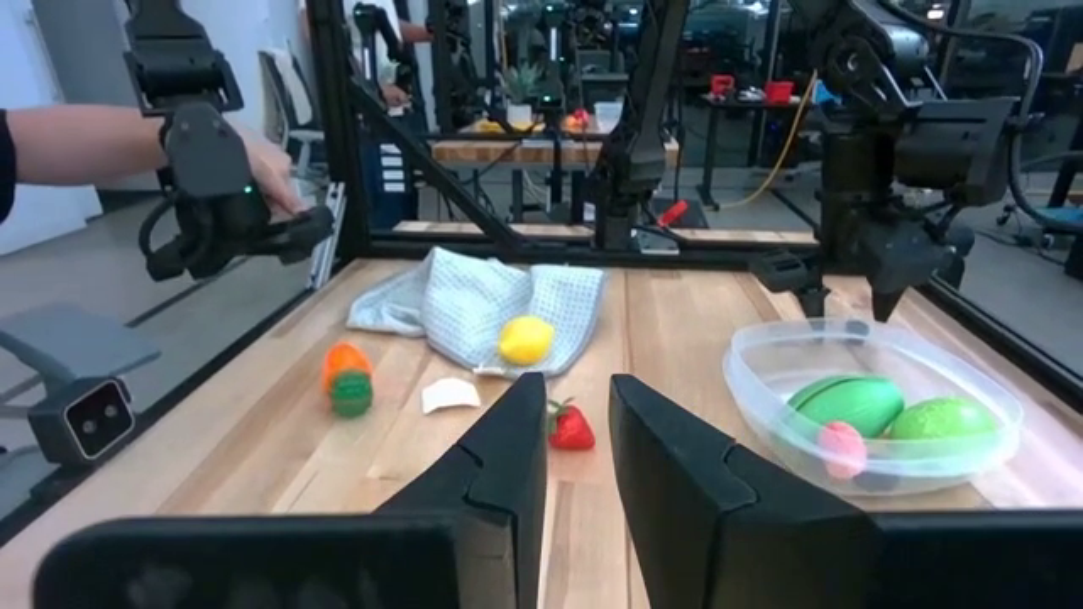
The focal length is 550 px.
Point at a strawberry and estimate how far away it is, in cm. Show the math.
Location: (569, 428)
Endpoints: (571, 405), (571, 449)
Size in the image = 449 - 405 = 44 px
Physical size: about 3.1 cm
Depth = focal length * physical size / size in the image = 550 * 3.1 / 44 = 38.8 cm
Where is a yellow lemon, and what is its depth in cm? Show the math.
Location: (525, 345)
Endpoints: (501, 332), (549, 348)
Size in the image = sqrt((549 - 501)^2 + (348 - 332)^2) = 51 px
Physical size: about 4.5 cm
Depth = focal length * physical size / size in the image = 550 * 4.5 / 51 = 48.5 cm
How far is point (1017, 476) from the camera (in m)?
0.370
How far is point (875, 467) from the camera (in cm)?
32.9
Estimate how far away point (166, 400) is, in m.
0.455
